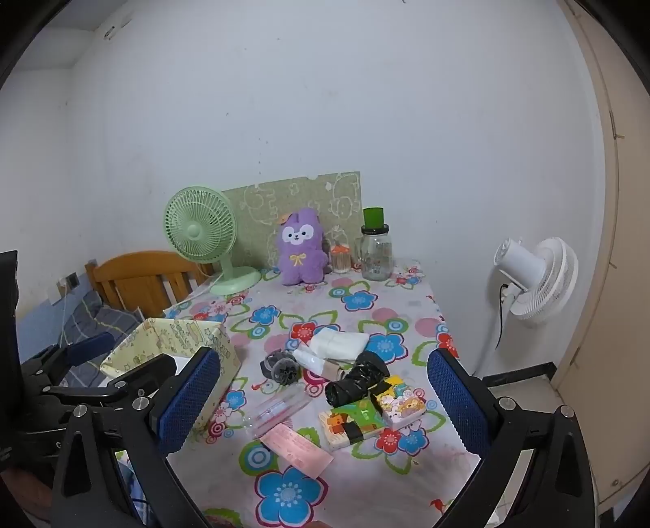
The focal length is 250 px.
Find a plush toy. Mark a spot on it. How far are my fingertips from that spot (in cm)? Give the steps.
Where the fingertips would meet: pixel (325, 347), depth ≈ 12.9 cm
Plush toy: pixel (303, 259), depth ≈ 67.4 cm
Forward = object depth - fingertip depth = 67.4 - 12.9 = 54.5 cm
Right of the fingertips ≈ -5.3 cm
Down from the fingertips ≈ -8.8 cm
Total distance = √(forward² + right² + down²) = √(54.5² + (-5.3)² + (-8.8)²) = 55.5 cm
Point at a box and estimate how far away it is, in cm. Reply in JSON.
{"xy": [398, 402], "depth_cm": 28.6}
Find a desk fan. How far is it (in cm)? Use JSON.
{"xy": [199, 217], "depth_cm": 56.1}
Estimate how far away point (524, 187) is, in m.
0.589
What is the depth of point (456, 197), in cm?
65.9
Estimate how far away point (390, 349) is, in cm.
41.4
